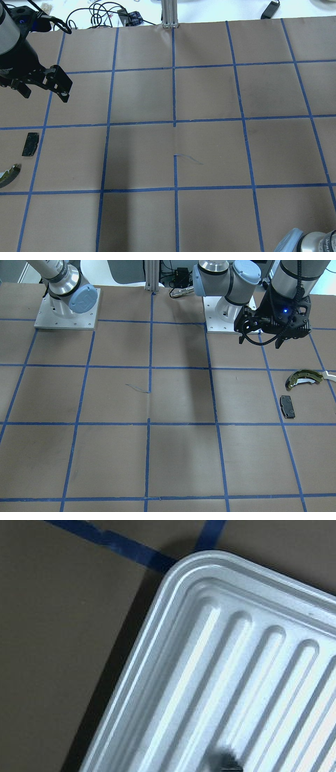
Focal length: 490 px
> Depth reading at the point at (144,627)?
260 mm
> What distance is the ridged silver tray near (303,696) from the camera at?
281 mm
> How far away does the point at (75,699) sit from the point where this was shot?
281 mm
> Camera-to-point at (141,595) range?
266 mm
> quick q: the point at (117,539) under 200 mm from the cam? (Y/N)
N
